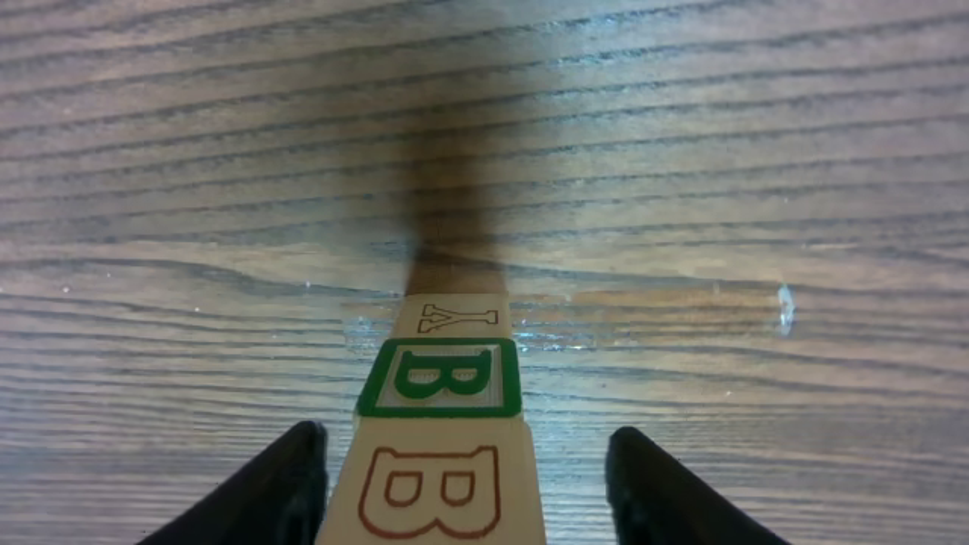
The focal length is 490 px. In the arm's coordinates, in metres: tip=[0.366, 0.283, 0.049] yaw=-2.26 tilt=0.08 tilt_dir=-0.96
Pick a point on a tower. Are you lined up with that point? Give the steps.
Tower: pixel (439, 417)
Spot straight below the gripper: (476, 328)
Offset right in the picture: about -0.007 m
Offset up in the picture: about 0.013 m (measured parallel to the ground, though from here the point appears below the landing spot)
Picture right, in the arm's axes = (cos(yaw), sin(yaw)) = (cos(-2.26), sin(-2.26)) = (-0.636, -0.772)
Picture up, in the arm's axes = (-sin(yaw), cos(yaw)) = (0.772, -0.636)
Move = offset right * picture right + offset up * picture up = -0.007 * (-0.636, -0.772) + 0.013 * (0.772, -0.636) = (0.014, -0.003) m
New position = tip + move = (0.366, 0.283) + (0.014, -0.003) = (0.380, 0.280) m
Length of the move = sqrt(0.014^2 + (-0.003)^2) = 0.014 m
Lined up (within 0.02 m)? 0.014 < 0.02, so yes
